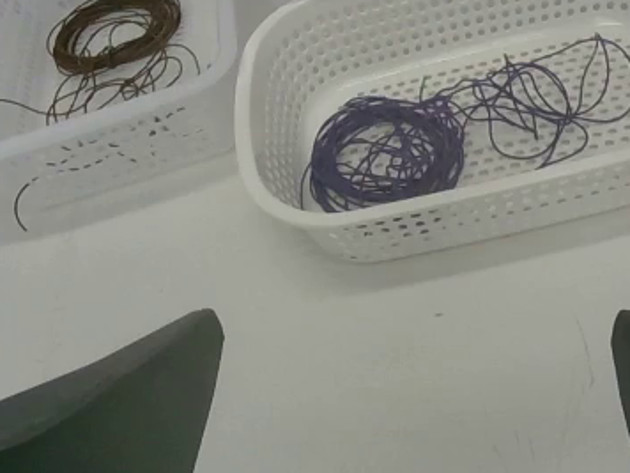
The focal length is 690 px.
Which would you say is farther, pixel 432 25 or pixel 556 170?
pixel 432 25

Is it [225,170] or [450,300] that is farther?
[225,170]

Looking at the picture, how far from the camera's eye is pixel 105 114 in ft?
1.681

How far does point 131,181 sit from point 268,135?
159 mm

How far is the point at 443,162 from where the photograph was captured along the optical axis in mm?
517

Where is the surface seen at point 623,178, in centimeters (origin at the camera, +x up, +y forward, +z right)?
(3.7, 40.8, 19.2)

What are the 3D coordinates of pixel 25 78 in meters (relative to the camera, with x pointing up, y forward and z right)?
(0.154, 0.719, -0.279)

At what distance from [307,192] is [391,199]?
0.072 meters

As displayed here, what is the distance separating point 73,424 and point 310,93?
1.723 feet

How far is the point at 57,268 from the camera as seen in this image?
1.940ft

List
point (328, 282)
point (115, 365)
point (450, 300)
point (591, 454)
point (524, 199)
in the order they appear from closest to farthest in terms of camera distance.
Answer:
1. point (115, 365)
2. point (591, 454)
3. point (524, 199)
4. point (450, 300)
5. point (328, 282)

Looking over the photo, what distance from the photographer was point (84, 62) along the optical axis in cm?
72.1

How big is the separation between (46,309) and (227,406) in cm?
18.7

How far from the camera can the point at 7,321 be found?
0.574m

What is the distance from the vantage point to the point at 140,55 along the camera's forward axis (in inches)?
28.01

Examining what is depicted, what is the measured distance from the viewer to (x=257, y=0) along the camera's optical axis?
567 millimetres

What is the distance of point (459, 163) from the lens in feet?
1.679

